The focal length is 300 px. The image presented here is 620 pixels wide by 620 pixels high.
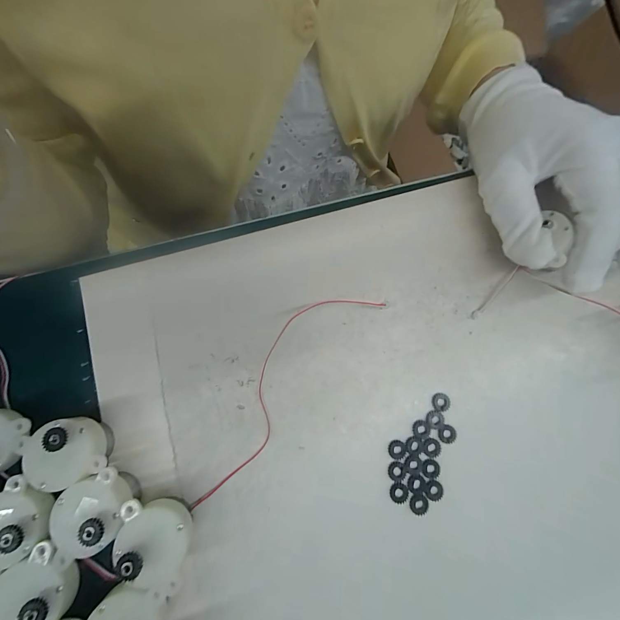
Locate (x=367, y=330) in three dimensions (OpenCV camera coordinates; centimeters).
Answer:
(3.6, 1.3, 18.9)

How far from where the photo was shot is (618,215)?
157 mm

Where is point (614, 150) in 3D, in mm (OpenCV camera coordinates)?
(160, -84, 156)

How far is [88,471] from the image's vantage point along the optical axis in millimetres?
144

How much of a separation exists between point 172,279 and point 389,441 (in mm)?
170

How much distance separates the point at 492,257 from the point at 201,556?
0.249 m

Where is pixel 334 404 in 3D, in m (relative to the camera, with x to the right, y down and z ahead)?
(0.015, 0.057, 0.180)

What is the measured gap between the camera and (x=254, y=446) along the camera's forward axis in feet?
0.565

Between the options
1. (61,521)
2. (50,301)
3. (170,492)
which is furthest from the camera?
(50,301)

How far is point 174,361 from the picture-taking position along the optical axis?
0.179 m

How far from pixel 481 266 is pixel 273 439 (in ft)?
0.570

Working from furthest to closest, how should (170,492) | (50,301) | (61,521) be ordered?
(50,301)
(170,492)
(61,521)

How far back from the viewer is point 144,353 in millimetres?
182

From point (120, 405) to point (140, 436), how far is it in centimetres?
2.2

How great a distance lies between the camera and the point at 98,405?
17.4 cm

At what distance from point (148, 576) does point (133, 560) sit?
1.3 centimetres

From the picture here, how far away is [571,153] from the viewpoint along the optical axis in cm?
16.1

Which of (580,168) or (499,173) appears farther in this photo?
(499,173)

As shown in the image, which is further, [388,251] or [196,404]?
[388,251]

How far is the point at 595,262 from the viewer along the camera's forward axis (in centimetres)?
16.3

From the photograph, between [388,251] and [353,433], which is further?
[388,251]

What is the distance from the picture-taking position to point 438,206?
0.209m

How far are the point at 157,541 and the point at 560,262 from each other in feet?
0.821
